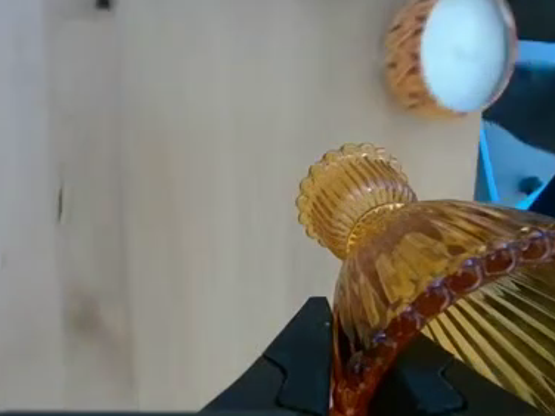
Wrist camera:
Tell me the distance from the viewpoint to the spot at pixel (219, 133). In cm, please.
22.1 cm.
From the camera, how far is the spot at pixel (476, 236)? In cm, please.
8.6 cm.
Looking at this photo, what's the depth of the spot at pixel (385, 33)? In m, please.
0.244 m.
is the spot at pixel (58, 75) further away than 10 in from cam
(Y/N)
Y.
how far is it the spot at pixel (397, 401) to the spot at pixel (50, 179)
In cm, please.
32.1 cm.
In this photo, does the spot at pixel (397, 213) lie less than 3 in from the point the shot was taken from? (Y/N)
N.
